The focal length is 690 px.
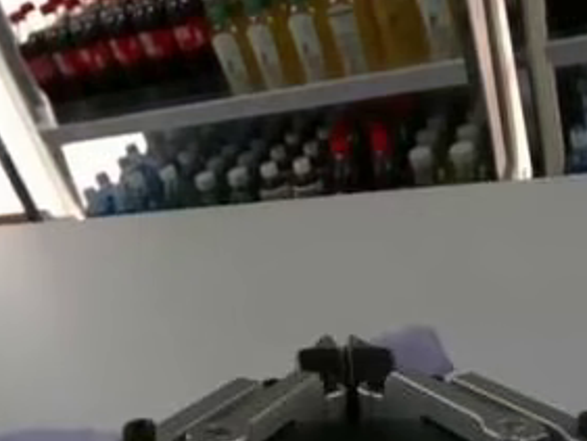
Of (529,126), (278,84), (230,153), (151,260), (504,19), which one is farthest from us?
(230,153)

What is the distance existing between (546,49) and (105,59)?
771mm

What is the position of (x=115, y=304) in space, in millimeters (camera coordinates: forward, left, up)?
(552, 139, -65)

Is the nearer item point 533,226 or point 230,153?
point 533,226

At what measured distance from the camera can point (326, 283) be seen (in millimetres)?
481

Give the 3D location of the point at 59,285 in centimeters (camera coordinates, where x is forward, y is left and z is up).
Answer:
(61.4, 20.3, -5.6)

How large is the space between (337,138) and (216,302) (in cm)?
73.0

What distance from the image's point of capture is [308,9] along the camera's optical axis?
3.555ft

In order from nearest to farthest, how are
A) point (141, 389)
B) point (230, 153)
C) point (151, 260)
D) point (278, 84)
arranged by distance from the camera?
point (141, 389) < point (151, 260) < point (278, 84) < point (230, 153)

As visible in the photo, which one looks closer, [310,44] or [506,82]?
[506,82]

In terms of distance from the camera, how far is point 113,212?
1.461m

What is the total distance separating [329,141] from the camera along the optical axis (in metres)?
1.232

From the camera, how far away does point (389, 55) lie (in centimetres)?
106.8

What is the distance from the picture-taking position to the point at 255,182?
51.38 inches

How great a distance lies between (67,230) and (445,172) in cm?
64.1

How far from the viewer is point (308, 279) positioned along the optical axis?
1.624ft

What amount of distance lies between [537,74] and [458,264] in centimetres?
61.4

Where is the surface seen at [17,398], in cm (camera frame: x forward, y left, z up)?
(48.4, 18.8, -12.1)

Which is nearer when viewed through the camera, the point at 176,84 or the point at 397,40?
the point at 397,40

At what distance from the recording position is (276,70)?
1.148 meters

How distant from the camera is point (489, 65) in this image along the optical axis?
35.44 inches

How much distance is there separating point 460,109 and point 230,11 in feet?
1.435

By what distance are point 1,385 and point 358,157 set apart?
2.556ft
